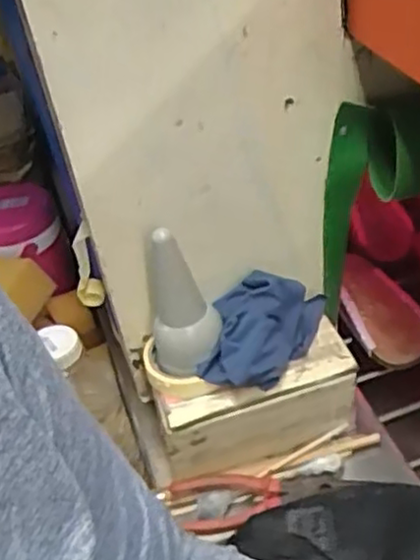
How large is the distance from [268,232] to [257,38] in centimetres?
19.7

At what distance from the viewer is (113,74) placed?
0.561 m

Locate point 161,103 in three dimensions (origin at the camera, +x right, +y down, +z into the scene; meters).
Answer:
(-0.040, -0.146, 0.588)

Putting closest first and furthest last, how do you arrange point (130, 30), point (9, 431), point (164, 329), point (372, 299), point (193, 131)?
point (9, 431)
point (130, 30)
point (193, 131)
point (164, 329)
point (372, 299)

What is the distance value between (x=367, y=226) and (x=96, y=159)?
1.738 ft

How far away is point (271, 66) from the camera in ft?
1.969

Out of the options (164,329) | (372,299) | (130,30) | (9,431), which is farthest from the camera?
(372,299)

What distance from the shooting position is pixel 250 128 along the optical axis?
633 mm

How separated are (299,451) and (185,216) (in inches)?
10.48

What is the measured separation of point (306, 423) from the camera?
708 mm

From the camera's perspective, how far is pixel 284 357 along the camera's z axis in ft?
2.285

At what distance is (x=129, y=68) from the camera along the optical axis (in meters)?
0.561

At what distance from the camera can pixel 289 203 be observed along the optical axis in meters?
0.698

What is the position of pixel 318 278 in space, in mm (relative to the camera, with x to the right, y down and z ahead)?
(114, -2, 742)

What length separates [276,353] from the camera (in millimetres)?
688

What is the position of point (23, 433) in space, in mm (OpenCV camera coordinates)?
(-62, 51, 242)

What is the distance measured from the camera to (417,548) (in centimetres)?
54.6

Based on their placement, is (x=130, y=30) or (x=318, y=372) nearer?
(x=130, y=30)

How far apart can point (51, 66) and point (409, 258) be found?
60.0cm

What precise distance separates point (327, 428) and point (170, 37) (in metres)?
0.405

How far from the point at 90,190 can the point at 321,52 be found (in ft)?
0.766

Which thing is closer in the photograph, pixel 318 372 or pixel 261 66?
pixel 261 66

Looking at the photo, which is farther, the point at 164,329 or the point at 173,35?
the point at 164,329
